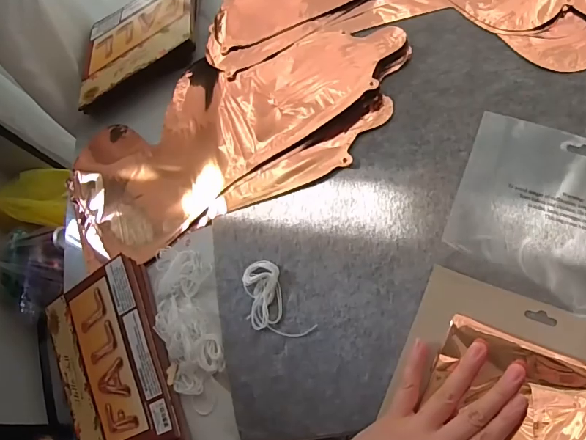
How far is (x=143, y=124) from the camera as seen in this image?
21.93 inches

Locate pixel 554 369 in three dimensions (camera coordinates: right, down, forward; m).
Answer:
(0.191, 0.117, 0.286)

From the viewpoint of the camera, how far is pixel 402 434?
0.303 meters

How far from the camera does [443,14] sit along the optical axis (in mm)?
435

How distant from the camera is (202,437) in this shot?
40.2cm

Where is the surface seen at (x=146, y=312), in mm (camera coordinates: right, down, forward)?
(-162, 93, 457)

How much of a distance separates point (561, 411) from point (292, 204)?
11.57 inches

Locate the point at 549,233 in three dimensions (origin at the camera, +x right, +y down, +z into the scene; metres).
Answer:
(0.211, 0.011, 0.329)

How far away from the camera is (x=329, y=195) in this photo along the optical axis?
415 millimetres

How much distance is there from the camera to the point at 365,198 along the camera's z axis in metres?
0.401

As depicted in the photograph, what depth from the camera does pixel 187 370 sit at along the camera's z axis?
1.388ft

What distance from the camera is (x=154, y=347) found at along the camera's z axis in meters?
0.441

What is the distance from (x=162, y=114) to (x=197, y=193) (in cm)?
14.1

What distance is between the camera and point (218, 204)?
0.461 meters
